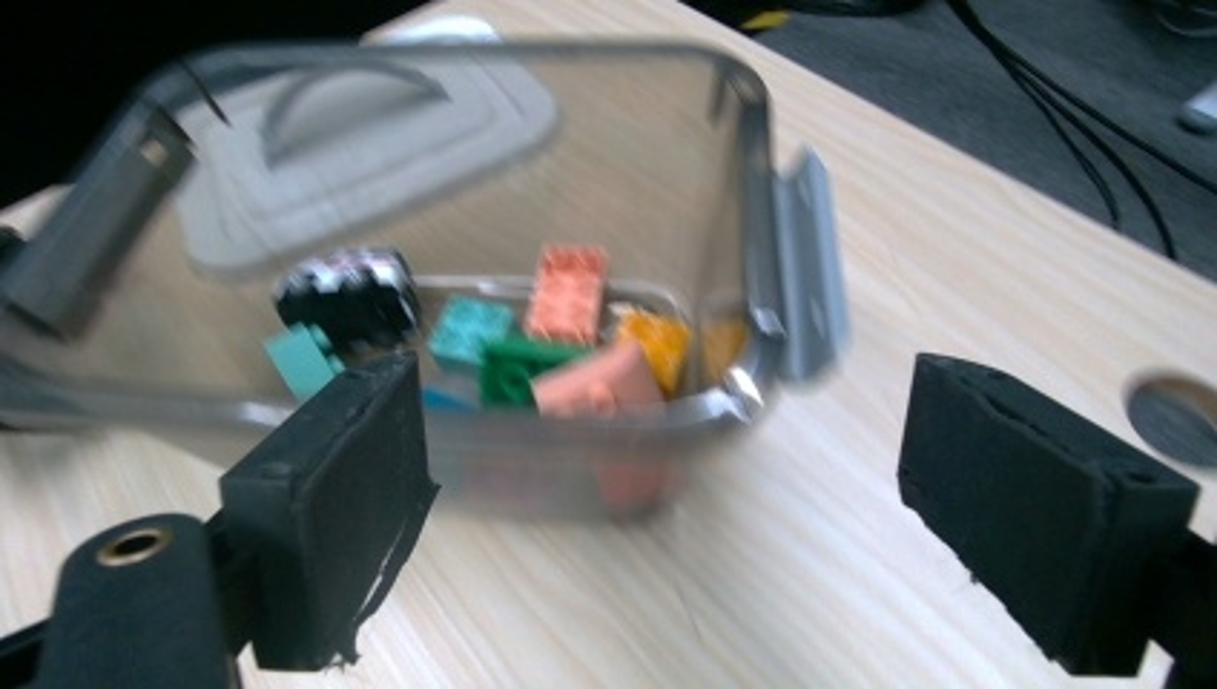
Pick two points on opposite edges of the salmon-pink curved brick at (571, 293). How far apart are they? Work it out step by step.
Physical size ~ 3.3 cm
Edges: (536, 288), (601, 298)
Size in the image = sqrt((601 - 536)**2 + (298 - 288)**2) = 66 px
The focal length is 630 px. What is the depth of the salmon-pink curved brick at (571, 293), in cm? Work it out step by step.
Distance = focal length * physical size / size in the image = 630 * 3.3 / 66 = 31.5 cm
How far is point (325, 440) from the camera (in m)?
0.067
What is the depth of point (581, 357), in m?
0.266
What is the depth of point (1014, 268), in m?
0.326
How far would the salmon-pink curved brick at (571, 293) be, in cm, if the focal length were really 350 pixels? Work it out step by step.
Distance = focal length * physical size / size in the image = 350 * 3.3 / 66 = 17.5 cm
